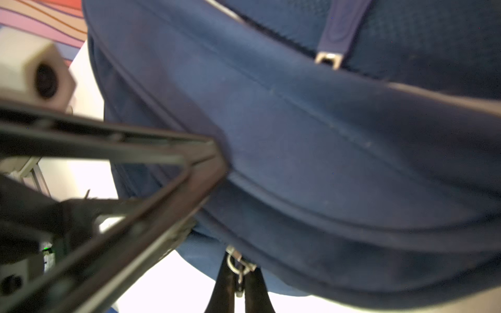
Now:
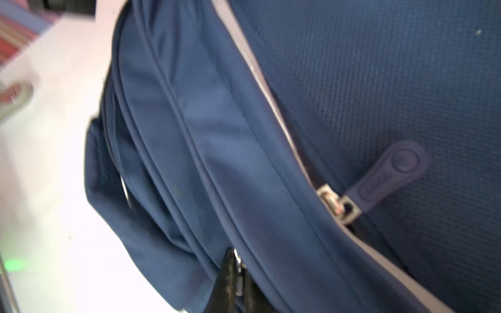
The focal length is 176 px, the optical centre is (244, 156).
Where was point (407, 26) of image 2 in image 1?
out of view
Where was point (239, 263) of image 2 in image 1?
moved
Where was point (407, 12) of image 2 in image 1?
out of view
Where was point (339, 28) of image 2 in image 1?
out of view
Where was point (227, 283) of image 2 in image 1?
on the gripper
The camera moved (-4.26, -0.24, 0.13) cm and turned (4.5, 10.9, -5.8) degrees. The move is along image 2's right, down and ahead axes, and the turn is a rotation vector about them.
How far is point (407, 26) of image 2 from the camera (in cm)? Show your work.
Same point in image 1: out of view, so can't triangulate
Depth ≈ 8.4 cm
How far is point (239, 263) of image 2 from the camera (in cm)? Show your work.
Same point in image 1: it moved, so can't triangulate
Depth ≈ 8.0 cm
